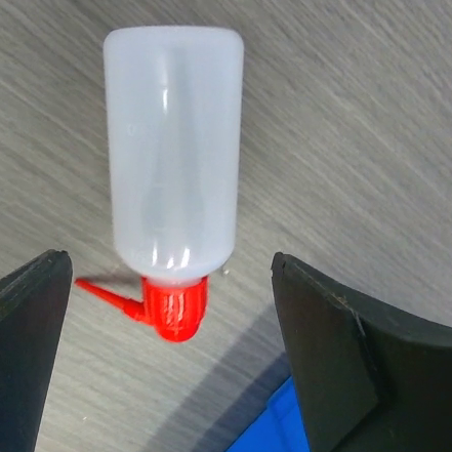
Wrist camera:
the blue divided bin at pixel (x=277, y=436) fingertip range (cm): 16.9
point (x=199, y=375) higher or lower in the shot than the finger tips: lower
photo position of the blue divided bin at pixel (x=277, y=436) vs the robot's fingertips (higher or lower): lower
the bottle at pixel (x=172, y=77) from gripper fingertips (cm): 6.9
